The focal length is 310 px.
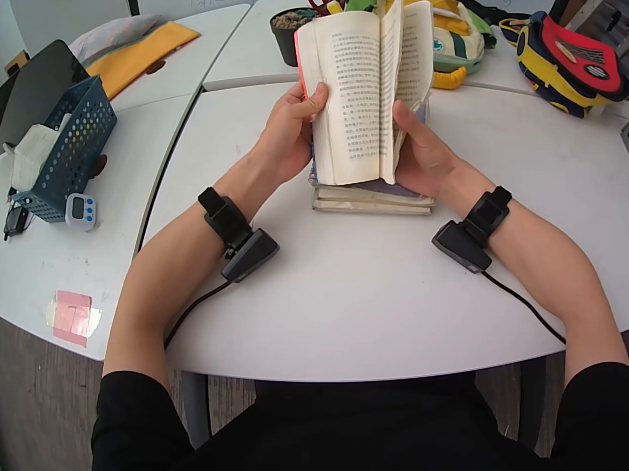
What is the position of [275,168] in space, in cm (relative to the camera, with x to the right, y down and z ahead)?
(-4.6, -7.4, 33.9)

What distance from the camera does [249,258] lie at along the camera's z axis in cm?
34.0

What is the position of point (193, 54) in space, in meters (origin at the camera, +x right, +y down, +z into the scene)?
(-0.317, -0.425, 0.611)

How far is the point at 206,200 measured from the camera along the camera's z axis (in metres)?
0.33

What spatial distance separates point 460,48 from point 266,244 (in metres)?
0.54

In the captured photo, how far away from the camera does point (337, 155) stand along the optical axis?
327 mm

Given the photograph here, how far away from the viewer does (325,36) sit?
30.3 centimetres

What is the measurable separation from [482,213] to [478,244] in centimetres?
3.9

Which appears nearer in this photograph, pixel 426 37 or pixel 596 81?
pixel 426 37

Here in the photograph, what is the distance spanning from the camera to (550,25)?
40.6 centimetres

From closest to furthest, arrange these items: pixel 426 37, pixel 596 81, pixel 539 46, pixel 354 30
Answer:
1. pixel 426 37
2. pixel 354 30
3. pixel 596 81
4. pixel 539 46

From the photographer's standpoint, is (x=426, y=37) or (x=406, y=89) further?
(x=406, y=89)

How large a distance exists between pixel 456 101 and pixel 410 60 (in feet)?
0.78

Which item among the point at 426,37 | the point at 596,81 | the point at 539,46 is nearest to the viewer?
the point at 426,37

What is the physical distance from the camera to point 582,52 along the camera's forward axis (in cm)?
39.8

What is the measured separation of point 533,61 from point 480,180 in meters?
0.39

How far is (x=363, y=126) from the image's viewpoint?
31.8 cm

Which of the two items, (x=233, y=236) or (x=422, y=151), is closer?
(x=422, y=151)

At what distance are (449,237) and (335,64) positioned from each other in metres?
0.23

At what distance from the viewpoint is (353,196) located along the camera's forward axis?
1.220ft

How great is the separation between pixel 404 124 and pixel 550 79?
0.44 m

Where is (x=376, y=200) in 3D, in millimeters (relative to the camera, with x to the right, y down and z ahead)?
(76, -43, 369)

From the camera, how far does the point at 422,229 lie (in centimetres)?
36.2
